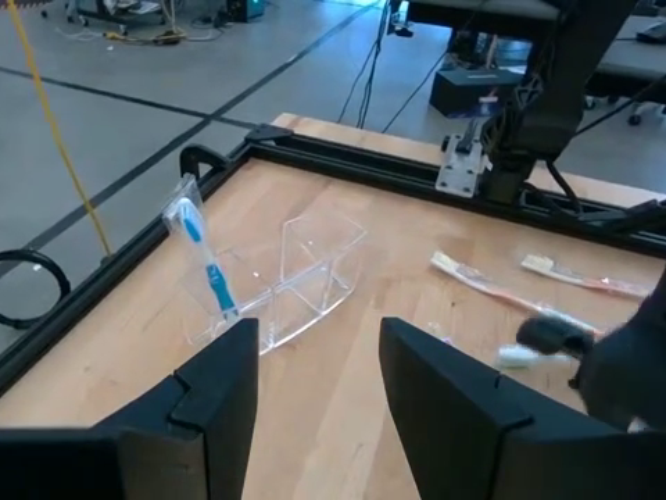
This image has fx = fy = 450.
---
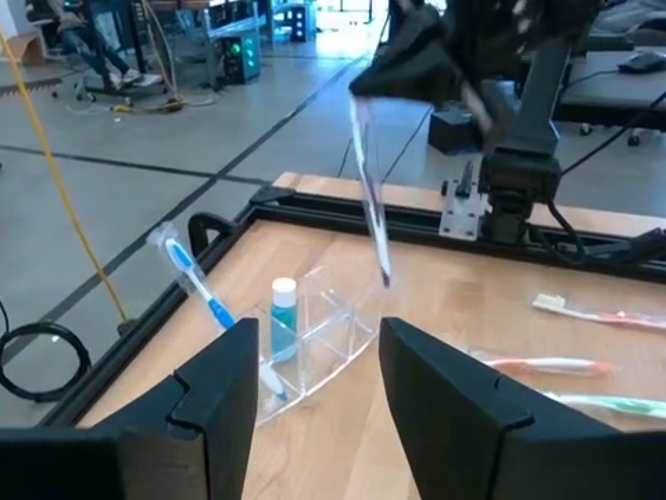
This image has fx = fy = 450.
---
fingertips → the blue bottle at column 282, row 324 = 33.6 centimetres
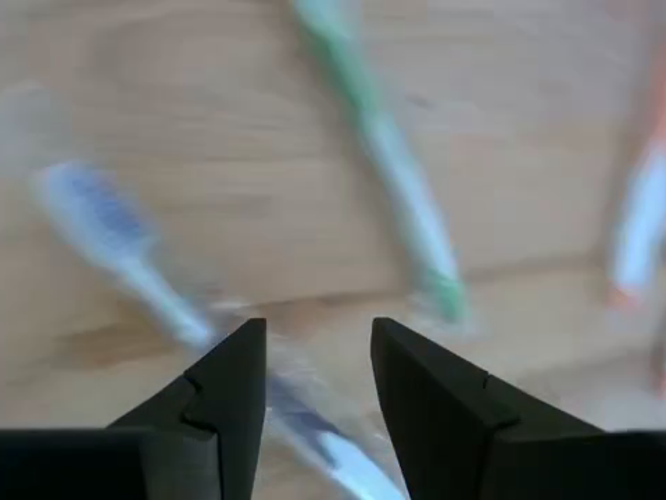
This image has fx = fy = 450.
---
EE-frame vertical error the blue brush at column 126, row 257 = 0.9 centimetres up
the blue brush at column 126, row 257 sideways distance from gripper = 5.4 centimetres left
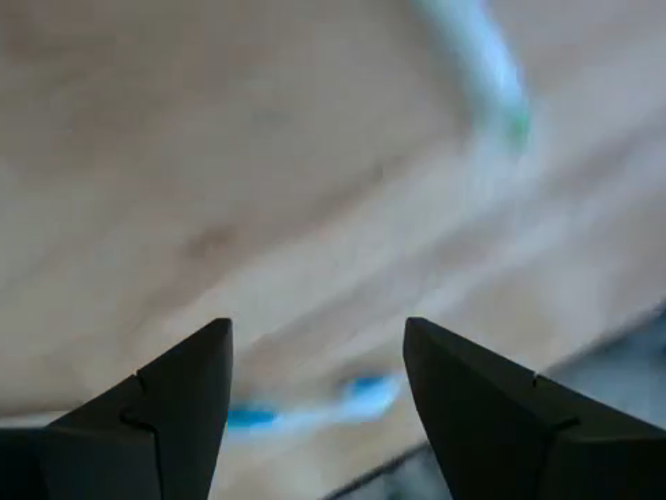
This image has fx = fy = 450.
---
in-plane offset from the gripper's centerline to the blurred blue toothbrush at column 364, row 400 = 4.1 centimetres right, 11.3 centimetres down
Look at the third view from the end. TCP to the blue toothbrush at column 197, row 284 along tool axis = 25.1 centimetres
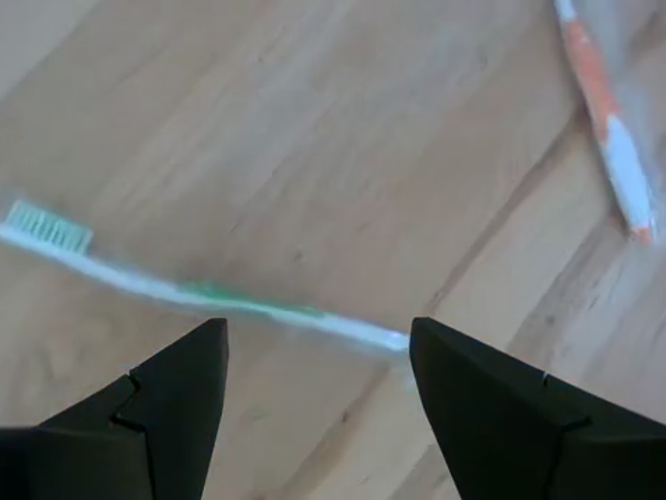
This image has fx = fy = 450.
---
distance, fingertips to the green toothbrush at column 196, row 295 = 9.1 centimetres
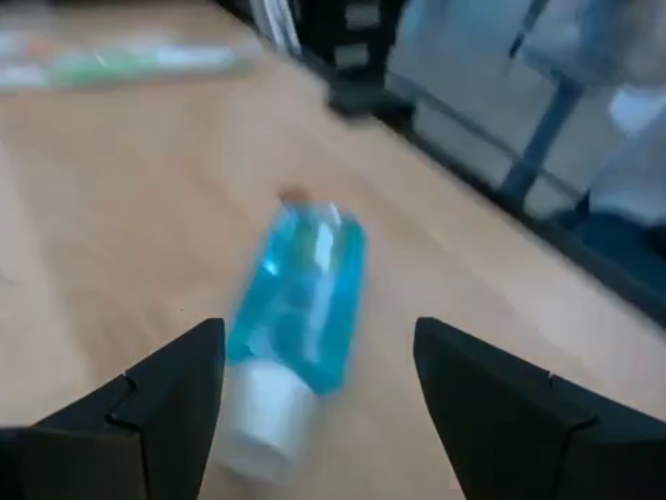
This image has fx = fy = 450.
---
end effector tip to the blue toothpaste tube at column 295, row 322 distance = 1.1 centimetres
